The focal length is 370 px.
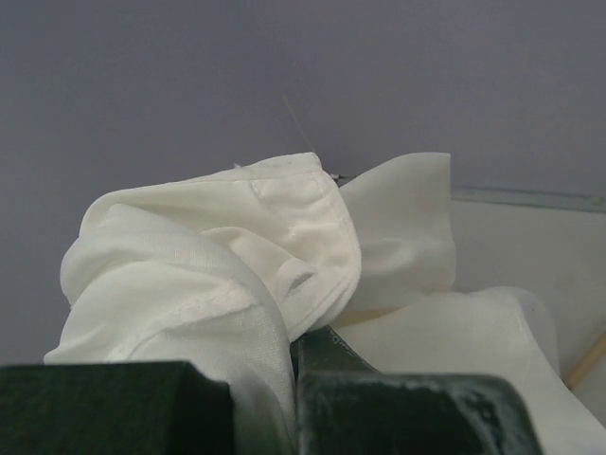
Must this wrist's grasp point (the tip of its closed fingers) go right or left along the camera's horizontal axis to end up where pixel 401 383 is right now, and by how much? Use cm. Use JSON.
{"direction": "right", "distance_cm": 1.6}

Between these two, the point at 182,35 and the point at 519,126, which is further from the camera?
the point at 519,126

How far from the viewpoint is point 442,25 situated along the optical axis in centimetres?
40.8

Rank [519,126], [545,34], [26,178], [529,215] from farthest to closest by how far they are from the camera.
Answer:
[529,215] → [519,126] → [545,34] → [26,178]

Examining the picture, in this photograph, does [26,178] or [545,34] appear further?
[545,34]

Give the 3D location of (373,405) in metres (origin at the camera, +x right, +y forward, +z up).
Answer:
(0.006, 0.031, -0.015)

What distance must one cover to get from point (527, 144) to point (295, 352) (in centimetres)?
53.8

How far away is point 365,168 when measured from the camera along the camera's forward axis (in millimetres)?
685

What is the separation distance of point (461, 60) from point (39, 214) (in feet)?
1.56

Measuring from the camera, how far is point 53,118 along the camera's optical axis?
0.32 meters

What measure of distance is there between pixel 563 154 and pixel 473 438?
0.58 m

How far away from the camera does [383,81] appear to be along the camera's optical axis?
0.50m

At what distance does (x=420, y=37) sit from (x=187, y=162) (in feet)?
1.04

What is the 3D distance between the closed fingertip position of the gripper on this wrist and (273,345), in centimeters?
6.4

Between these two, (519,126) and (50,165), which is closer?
(50,165)

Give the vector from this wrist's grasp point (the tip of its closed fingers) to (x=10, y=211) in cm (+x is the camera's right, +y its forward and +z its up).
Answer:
(-24.2, 15.8, 4.1)

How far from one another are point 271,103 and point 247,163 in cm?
10.9

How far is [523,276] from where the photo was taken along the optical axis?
1.646 ft

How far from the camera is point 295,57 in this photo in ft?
1.71

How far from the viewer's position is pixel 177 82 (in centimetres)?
42.7

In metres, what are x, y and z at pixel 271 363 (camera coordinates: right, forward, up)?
(-0.008, 0.077, -0.028)

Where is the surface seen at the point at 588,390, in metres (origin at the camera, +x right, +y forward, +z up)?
(0.317, 0.411, -0.180)

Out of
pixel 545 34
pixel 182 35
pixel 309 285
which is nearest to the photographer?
pixel 309 285

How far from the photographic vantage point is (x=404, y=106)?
528mm

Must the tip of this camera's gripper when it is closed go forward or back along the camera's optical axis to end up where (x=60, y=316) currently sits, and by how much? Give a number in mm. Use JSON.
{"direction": "forward", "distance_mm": 203}

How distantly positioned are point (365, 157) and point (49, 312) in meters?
0.51

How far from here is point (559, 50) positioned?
0.39 metres
